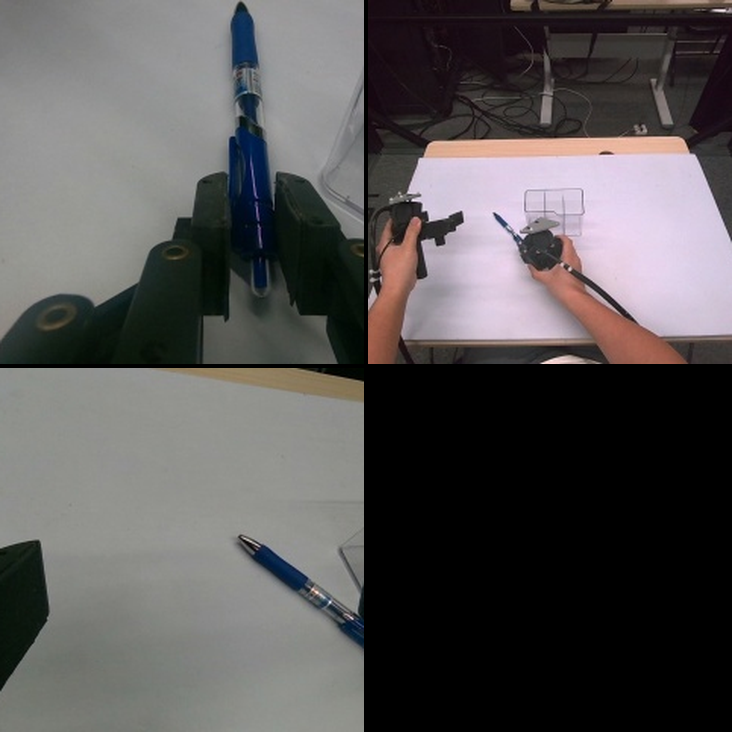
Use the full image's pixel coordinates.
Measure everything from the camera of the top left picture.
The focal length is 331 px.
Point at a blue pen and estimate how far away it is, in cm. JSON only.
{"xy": [248, 152], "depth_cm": 10.0}
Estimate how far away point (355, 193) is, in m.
0.117
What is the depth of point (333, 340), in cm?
7.0
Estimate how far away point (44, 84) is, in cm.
15.1
